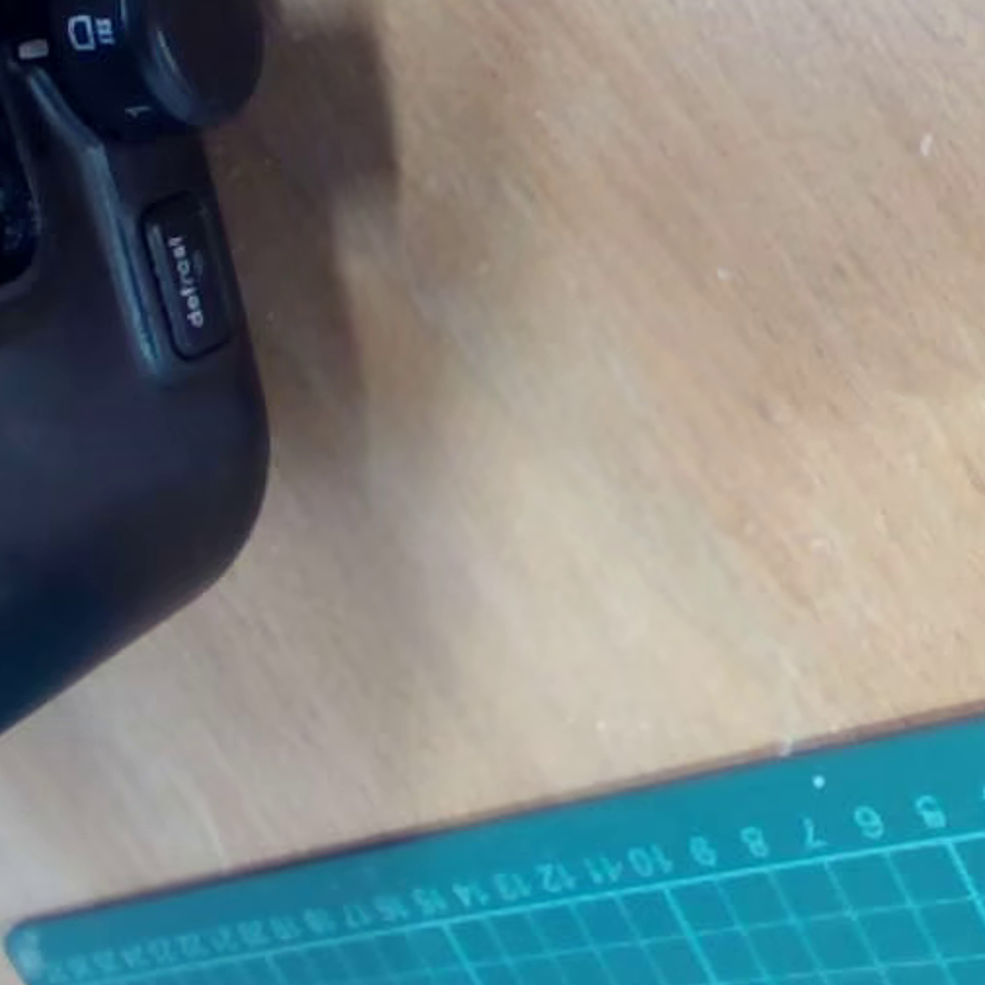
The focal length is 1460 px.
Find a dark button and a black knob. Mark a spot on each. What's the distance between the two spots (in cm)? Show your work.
Dark button: pixel (180, 227), depth ≈ 28.1 cm
Black knob: pixel (153, 26), depth ≈ 24.5 cm
Difference across the image ≈ 2.5 cm
Depth difference = 28.1 - 24.5 = 3.6 cm
Straight-line distance = √(difference across the image² + depth difference²) = √(2.5² + 3.6²) = 4.4 cm
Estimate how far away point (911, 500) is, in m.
0.285
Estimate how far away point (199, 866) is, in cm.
45.2
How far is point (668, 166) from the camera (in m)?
0.281
